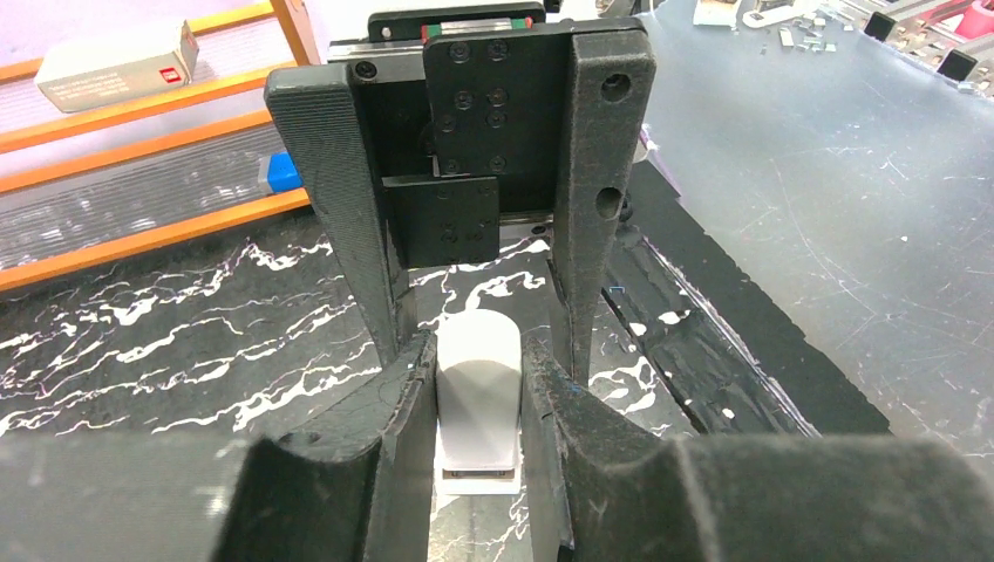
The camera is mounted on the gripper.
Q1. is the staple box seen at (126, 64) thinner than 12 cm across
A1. yes

